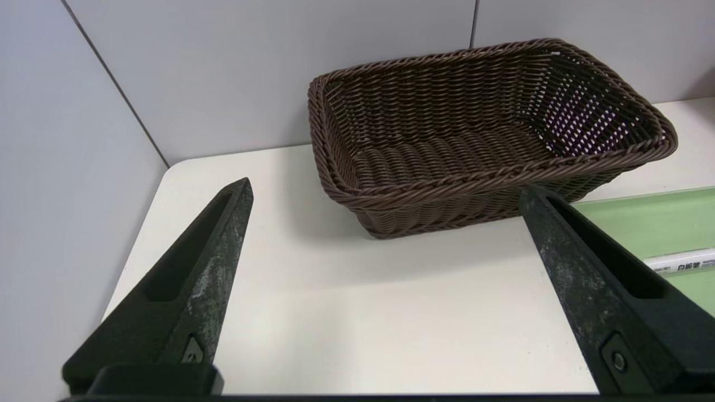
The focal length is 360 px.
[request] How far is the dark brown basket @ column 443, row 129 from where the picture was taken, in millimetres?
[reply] around 444 millimetres
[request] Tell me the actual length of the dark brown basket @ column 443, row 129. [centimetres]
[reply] around 29.6 centimetres
